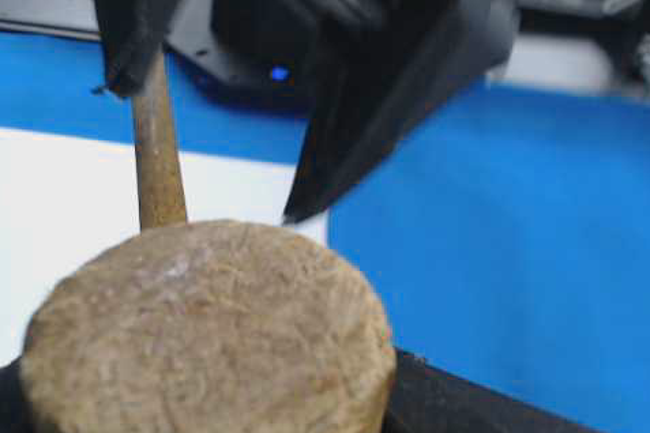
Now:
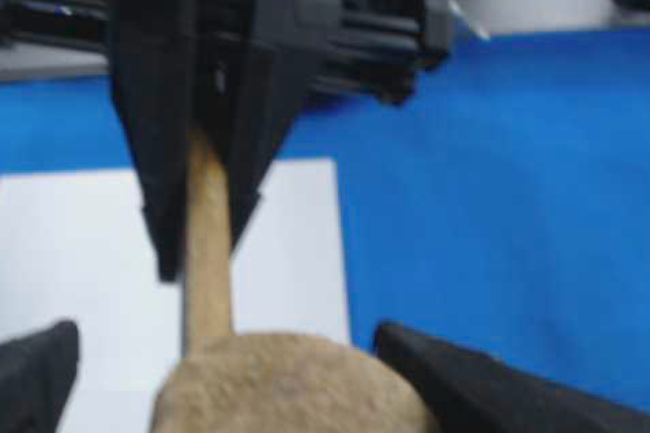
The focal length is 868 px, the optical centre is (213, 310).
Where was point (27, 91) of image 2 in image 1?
[27, 44]
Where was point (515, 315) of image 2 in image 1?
[483, 362]
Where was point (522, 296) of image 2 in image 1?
[492, 344]
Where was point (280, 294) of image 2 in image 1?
hidden
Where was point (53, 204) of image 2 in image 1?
[38, 166]
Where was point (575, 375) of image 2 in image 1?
hidden
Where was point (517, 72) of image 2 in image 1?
[517, 122]
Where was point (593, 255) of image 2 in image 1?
[565, 316]
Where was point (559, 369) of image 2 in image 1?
hidden
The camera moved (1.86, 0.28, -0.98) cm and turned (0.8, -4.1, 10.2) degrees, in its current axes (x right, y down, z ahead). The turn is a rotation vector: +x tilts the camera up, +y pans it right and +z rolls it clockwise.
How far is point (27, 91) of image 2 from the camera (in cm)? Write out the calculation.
Same point in image 1: (27, 44)
Lens distortion: small
With the camera's turn undone = (27, 44) rotated by (-0.8, 4.1, -10.2) degrees = (49, 92)
Shift in x = 49 - 27 = 22 px
Pixels from centre = 49 - 213 = -164 px
Depth = (focal length * move right - pixels from centre * move ahead) / shift = (868 * 1.86 - (-164) * (-0.98)) / 22 = (1614.48 - 160.72) / 22 = 1453.76 / 22 = 66.1 cm
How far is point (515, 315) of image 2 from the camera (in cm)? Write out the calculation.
Same point in image 1: (483, 362)
Lens distortion: small
With the camera's turn undone = (483, 362) rotated by (-0.8, 4.1, -10.2) degrees = (559, 320)
Shift in x = 559 - 515 = 44 px
Pixels from centre = 559 - 213 = 346 px
Depth = (focal length * move right - pixels from centre * move ahead) / shift = (868 * 1.86 - 346 * (-0.98)) / 44 = (1614.48 - (-339.08)) / 44 = 1953.56 / 44 = 44.4 cm
